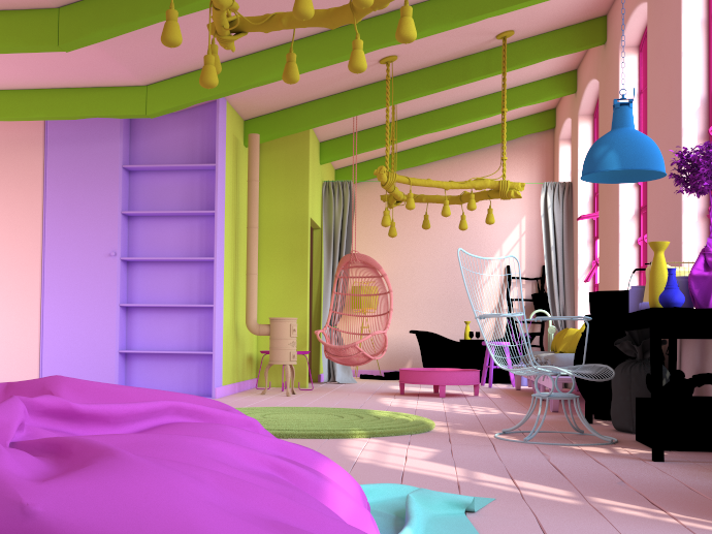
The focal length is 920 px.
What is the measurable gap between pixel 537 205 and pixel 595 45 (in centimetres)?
428

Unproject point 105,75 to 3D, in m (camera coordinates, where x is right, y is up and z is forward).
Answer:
(-2.23, 1.70, 8.11)

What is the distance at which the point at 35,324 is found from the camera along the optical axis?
917 cm

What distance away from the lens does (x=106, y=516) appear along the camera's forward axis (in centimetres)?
152

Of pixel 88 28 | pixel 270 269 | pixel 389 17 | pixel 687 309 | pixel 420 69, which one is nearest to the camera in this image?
pixel 687 309

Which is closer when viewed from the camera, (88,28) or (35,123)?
(88,28)

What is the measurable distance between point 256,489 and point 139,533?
1.39ft

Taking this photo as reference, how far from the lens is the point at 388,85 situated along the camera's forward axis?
9594 mm

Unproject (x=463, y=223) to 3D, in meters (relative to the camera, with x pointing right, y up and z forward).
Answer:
(1.19, 0.48, 10.26)

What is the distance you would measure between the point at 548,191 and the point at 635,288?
639 cm

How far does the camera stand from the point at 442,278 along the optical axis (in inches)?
563

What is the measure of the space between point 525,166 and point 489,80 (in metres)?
3.06

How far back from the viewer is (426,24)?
827 centimetres

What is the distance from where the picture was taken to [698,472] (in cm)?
454

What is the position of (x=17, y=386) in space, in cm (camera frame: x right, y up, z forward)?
(-107, -38, 280)

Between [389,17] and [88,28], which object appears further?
[389,17]

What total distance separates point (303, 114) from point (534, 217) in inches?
205

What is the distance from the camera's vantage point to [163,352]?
9046mm

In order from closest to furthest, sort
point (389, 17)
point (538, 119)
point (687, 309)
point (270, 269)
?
1. point (687, 309)
2. point (389, 17)
3. point (270, 269)
4. point (538, 119)

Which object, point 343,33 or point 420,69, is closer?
point 343,33

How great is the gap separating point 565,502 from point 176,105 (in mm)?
5872

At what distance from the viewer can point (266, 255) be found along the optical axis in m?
11.3

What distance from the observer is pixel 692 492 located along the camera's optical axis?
396cm
